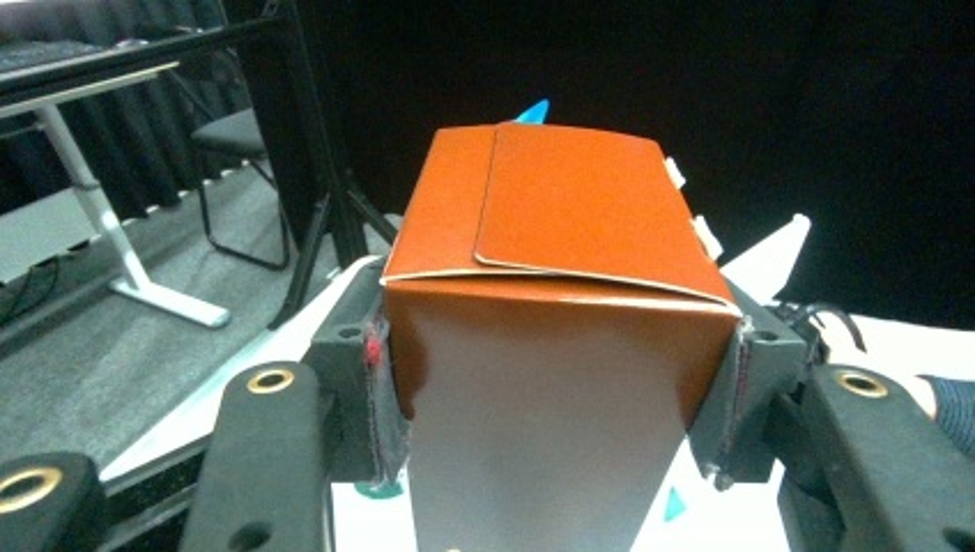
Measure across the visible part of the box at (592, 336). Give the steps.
Real size ≈ 5.4 cm
Endpoints: (392, 339), (730, 334)
Size in pixels = √((730 - 392)² + (339 - 334)²) = 338 px
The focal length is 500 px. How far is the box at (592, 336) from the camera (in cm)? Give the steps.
Distance from the camera = focal length × real size / size in pixels = 500 × 5.4 / 338 = 8.0 cm
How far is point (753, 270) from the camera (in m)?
0.352
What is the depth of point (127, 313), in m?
1.559
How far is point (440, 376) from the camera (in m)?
0.085
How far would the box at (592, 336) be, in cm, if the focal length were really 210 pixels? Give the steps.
Distance from the camera = focal length × real size / size in pixels = 210 × 5.4 / 338 = 3.4 cm
